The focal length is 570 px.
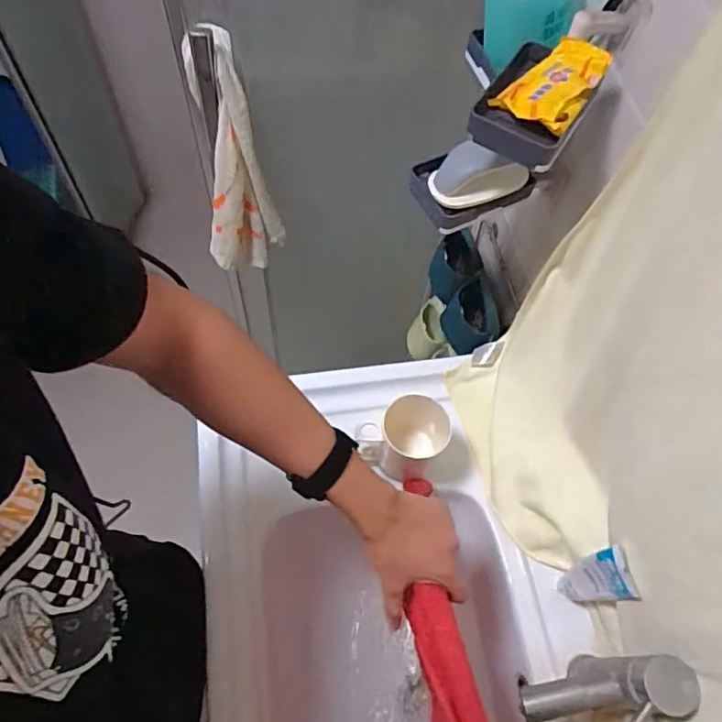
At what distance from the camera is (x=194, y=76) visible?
0.732 meters

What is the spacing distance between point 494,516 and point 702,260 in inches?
15.86

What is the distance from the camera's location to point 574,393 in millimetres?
651

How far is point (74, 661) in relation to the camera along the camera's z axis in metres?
0.314

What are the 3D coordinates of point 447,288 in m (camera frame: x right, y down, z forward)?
(0.146, -0.123, 0.969)

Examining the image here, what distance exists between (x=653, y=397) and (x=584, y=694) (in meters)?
0.280

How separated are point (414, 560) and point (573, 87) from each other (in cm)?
44.7

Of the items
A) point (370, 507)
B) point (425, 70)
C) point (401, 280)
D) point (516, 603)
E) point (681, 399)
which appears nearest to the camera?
point (681, 399)

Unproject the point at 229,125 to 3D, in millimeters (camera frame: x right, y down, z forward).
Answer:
(-175, -313, 763)

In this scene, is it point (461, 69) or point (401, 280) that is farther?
point (401, 280)

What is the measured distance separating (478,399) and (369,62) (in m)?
0.557

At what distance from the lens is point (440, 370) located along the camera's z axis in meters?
0.782

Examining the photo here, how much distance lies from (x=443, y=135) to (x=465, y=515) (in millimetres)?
598

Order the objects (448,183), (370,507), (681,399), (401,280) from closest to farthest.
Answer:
(681,399), (370,507), (448,183), (401,280)

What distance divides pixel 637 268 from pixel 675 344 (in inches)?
3.88

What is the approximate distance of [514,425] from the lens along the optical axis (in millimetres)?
705

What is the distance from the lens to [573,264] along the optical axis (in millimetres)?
625

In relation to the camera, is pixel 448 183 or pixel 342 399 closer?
pixel 448 183

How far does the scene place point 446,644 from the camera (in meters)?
0.511

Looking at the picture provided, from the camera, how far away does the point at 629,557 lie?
52.2 cm

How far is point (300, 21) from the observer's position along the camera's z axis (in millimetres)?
915

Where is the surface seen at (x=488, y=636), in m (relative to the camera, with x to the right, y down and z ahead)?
(0.154, 0.331, 0.689)

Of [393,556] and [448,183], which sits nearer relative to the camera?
[393,556]
